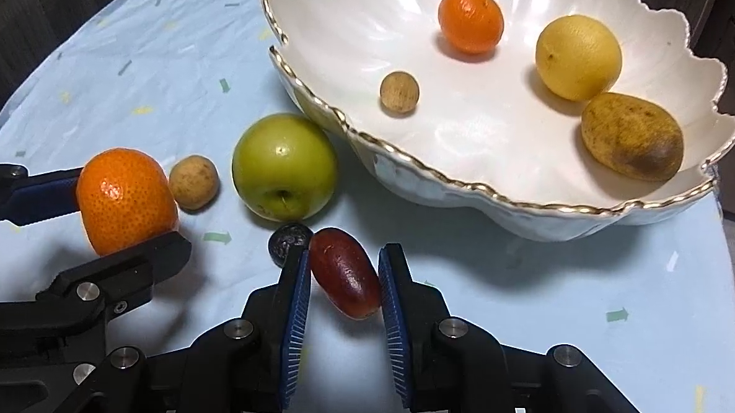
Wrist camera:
> To group a napkin with the brown fruit near (631, 136), which side of the photo, right or left, should it be placed on?
A. right
B. left
A.
> In a nearest-first ordering of the lemon and the dark red date by distance from the camera, would placing the dark red date second be correct or wrong?
A. wrong
B. correct
A.
> After turning the picture upside down, would the dark red date end up nearer the bottom edge than the brown fruit near (631, 136)?
A. no
B. yes
A.
> Suppose a robot must pull the brown fruit near (631, 136), not push it, so it lines up with the image centre. Which side of the brown fruit near (631, 136) should the gripper hold, right or left?
A. right
B. left
B.
> In a depth map coloured red for near and blue for far, would the small tan fruit near (194, 182) be bluer than the dark red date?
A. no
B. yes
B.
> If the lemon should be pushed away from the green apple, do the fingers go on its left or right side in the camera image?
A. right
B. left
B.
